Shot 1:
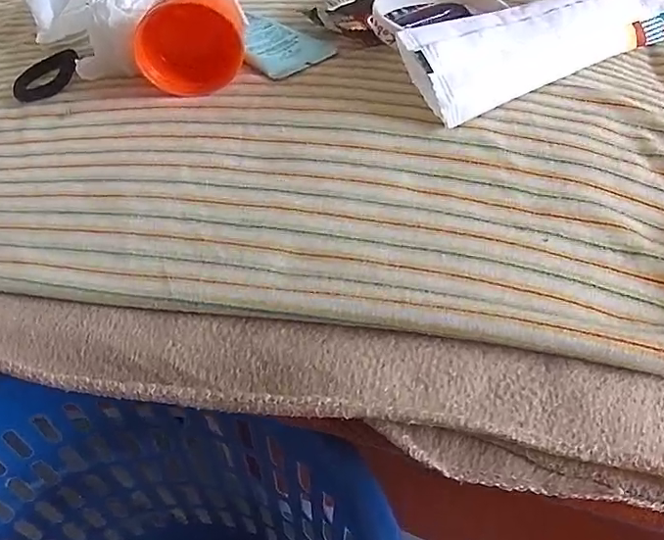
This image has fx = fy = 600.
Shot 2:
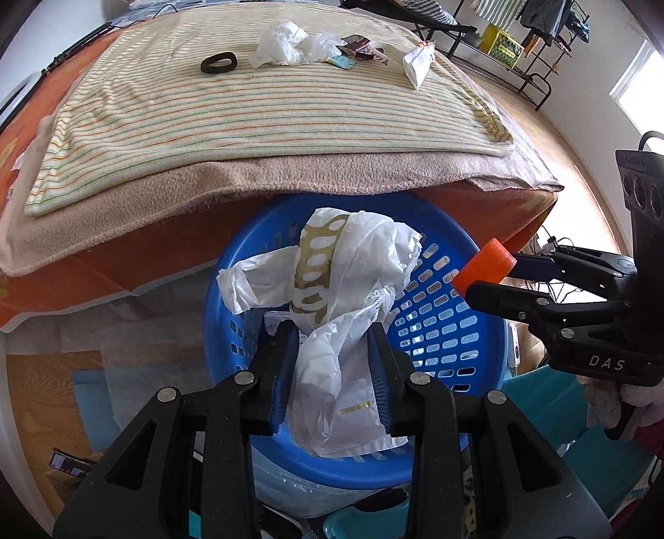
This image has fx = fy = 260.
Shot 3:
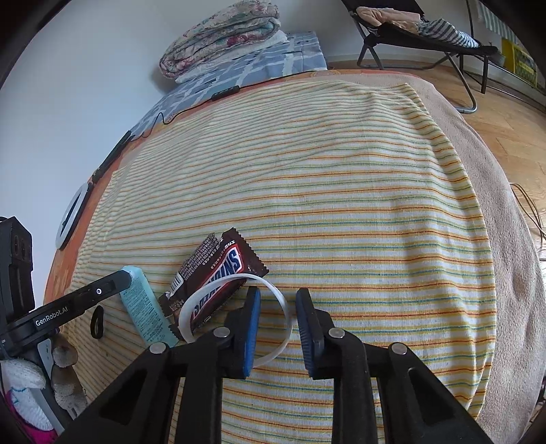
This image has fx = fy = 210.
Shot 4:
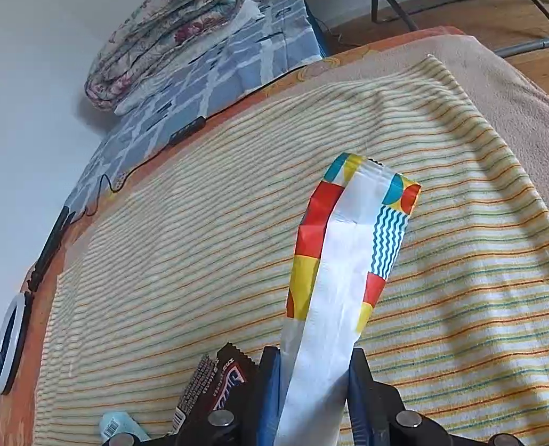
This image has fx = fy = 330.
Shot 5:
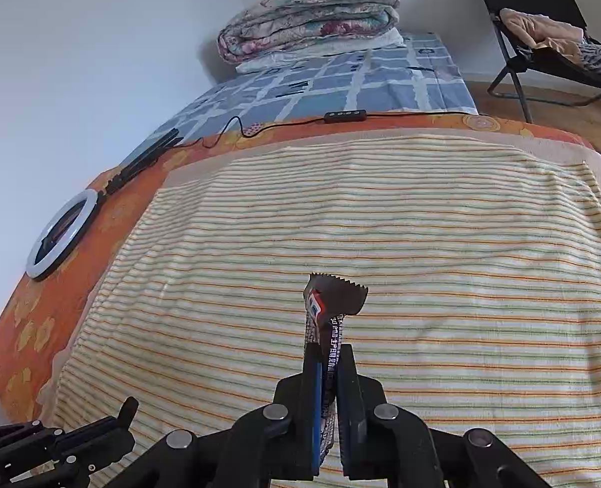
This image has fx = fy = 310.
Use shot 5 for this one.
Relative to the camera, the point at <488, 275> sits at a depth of 7.9 in.
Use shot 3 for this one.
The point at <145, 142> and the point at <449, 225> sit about 20.7 in from each other.
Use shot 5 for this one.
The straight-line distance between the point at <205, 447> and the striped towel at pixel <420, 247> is 8.6 in.
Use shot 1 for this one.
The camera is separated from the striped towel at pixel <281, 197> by 8.4 in.
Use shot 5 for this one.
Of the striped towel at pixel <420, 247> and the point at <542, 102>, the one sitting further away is the point at <542, 102>.
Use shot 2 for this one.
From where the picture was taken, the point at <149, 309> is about 13.3 in away.
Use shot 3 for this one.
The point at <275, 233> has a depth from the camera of 6.0 in.
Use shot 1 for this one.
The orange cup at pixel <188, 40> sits 9.6 in from the camera.
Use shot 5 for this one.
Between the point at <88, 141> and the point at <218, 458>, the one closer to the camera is the point at <218, 458>.
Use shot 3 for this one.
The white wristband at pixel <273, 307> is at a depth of 5.1 in.
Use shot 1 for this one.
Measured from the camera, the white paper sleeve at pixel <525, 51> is 9.4 in away.
